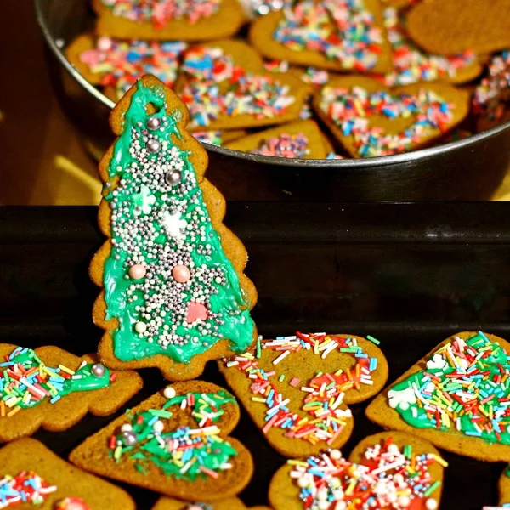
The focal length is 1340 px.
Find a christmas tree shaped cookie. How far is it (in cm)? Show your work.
Position in the image: (167, 245)
Endpoints: (144, 76), (182, 377)
Span in pixels = √((182 - 144)² + (377 - 76)²) = 303 px
Actual span ≈ 10.3 cm
Distance from the camera = focal length · actual span / span in pixels = 1340 · 10.3 / 303 = 45.6 cm
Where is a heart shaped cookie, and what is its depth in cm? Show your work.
Position in the image: (169, 445)
Endpoints: (70, 454), (239, 442)
Span in pixels = √((239 - 70)² + (454 - 442)²) = 169 px
Actual span ≈ 5.6 cm
Distance from the camera = focal length · actual span / span in pixels = 1340 · 5.6 / 169 = 44.4 cm
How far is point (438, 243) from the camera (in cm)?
46.2
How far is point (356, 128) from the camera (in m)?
0.551
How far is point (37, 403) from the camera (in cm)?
45.9
